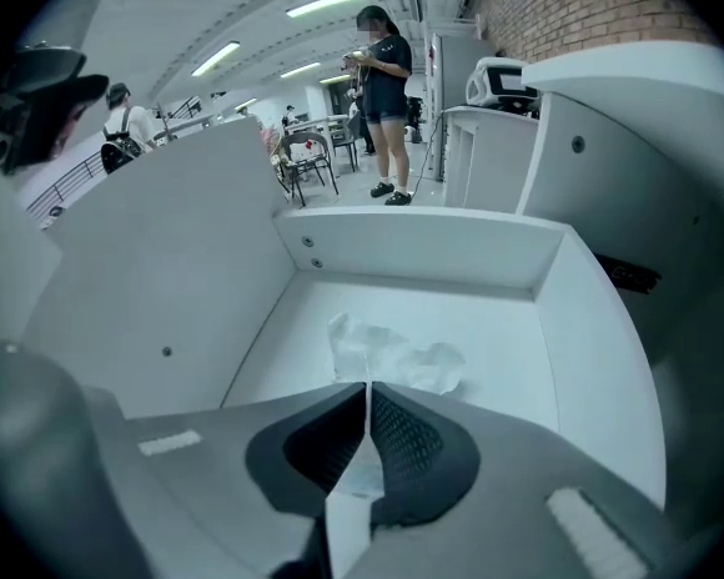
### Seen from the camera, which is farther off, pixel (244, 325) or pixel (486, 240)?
Pixel (244, 325)

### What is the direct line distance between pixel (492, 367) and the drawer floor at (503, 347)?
2.3 cm

